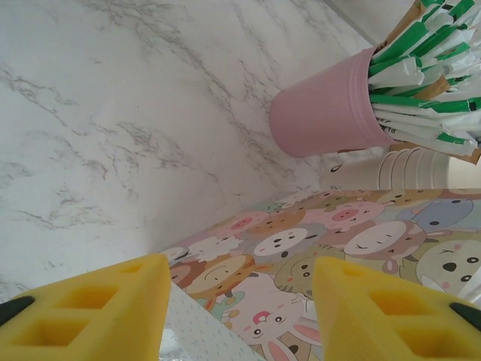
Query: How far is the pink cup at x=321, y=116 laterally from where the fingertips are in centimeters?
Result: Right by 8.9 cm.
Query: how much further does the gripper need to advance to be level with the pink cup at x=321, y=116
Answer in centimeters.
Result: 26.6 cm.
